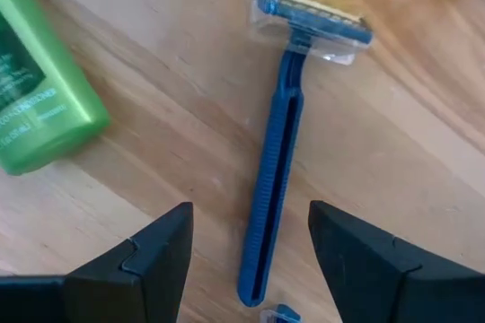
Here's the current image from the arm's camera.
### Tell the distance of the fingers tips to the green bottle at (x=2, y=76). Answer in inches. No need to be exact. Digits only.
4

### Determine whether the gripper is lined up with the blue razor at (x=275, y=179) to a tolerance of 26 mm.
yes

